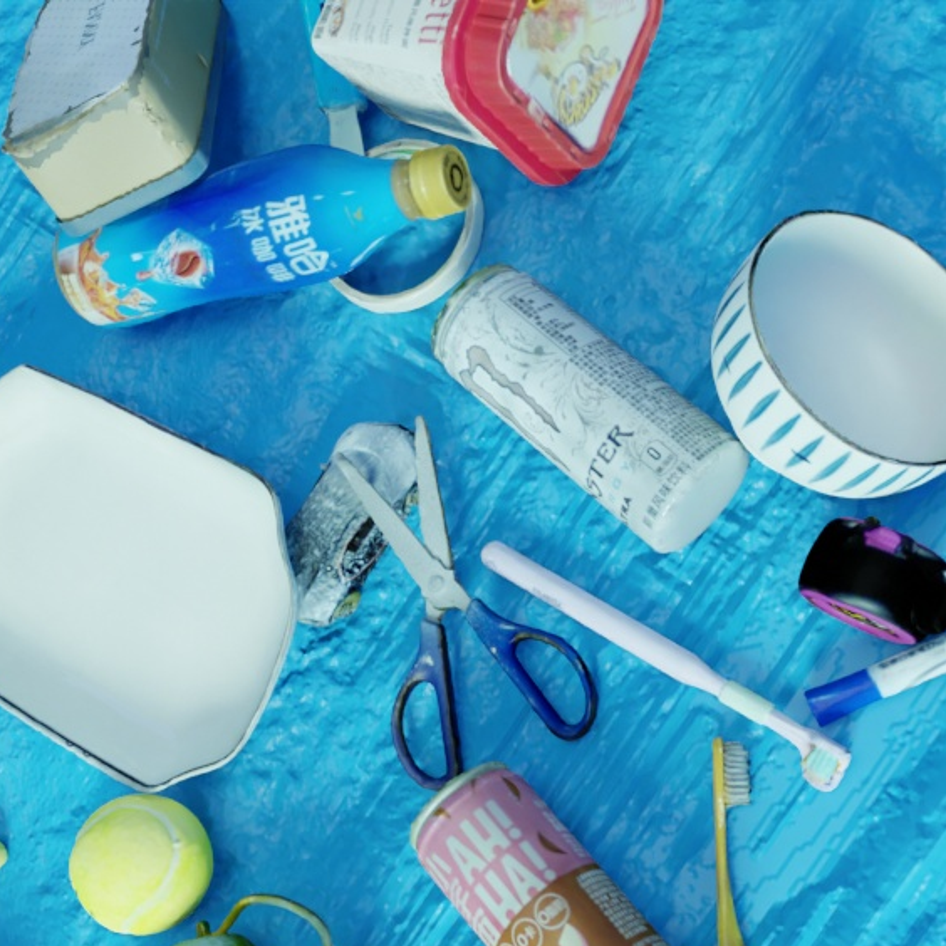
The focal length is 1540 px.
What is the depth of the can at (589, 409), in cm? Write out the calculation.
Edges: (457, 289), (721, 513)
Real span ≈ 15.2 cm
Span in pixels = sqrt((721 - 457)^2 + (513 - 289)^2) = 346 px
Depth = focal length * real span / span in pixels = 1540 * 15.2 / 346 = 67.7 cm
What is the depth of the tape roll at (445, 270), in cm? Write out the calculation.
Edges: (433, 142), (382, 313)
Real span ≈ 8.8 cm
Span in pixels = sqrt((433 - 382)^2 + (313 - 142)^2) = 178 px
Depth = focal length * real span / span in pixels = 1540 * 8.8 / 178 = 76.1 cm
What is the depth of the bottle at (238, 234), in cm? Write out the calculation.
Edges: (59, 286), (468, 168)
Real span ≈ 20.5 cm
Span in pixels = sqrt((468 - 59)^2 + (286 - 168)^2) = 426 px
Depth = focal length * real span / span in pixels = 1540 * 20.5 / 426 = 74.1 cm
